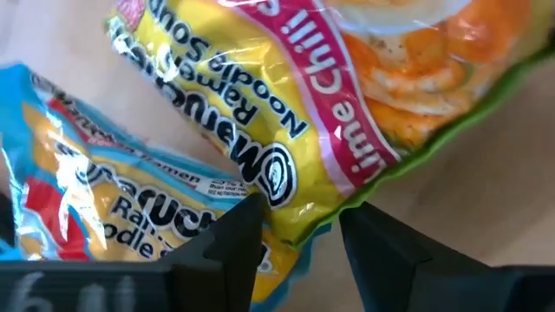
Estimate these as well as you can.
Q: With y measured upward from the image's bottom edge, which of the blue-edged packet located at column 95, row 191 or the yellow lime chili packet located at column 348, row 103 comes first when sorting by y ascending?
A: the blue-edged packet
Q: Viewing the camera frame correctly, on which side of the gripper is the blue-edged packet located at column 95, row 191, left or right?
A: left
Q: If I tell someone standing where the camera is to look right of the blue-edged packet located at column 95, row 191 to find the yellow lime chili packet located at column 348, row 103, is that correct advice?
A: yes
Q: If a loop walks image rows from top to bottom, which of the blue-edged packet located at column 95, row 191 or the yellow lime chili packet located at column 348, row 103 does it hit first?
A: the yellow lime chili packet
